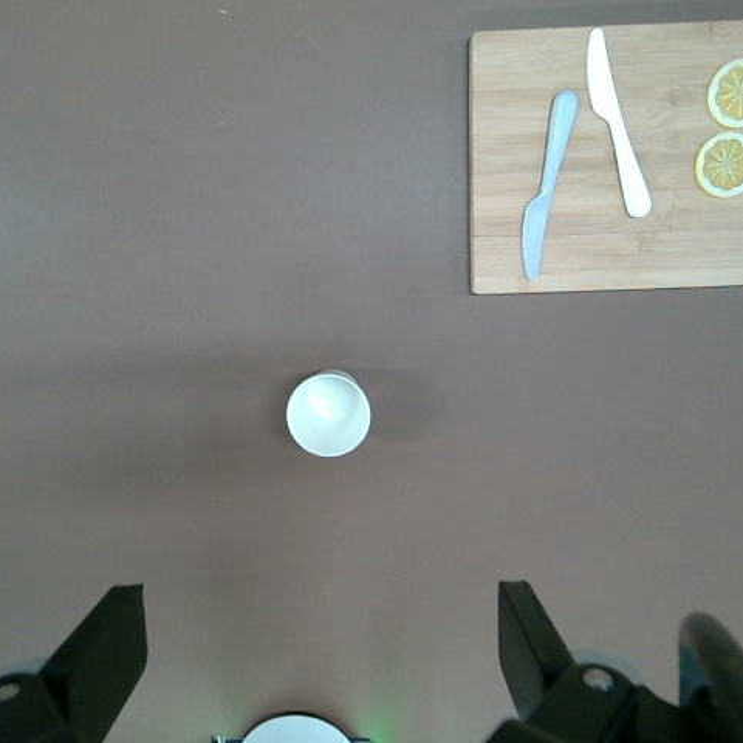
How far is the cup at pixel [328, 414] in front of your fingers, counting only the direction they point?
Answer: Close to 425 mm.
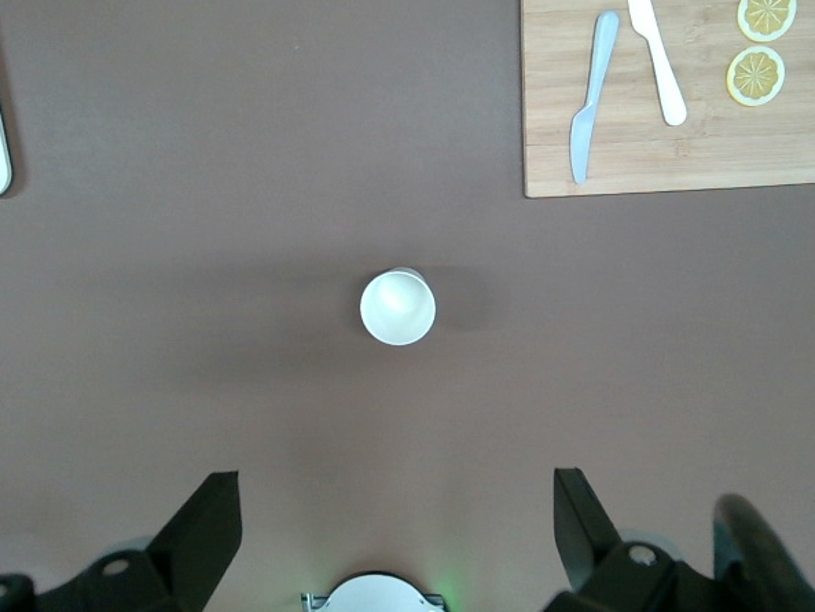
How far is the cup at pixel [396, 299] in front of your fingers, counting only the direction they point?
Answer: Close to 423 mm.
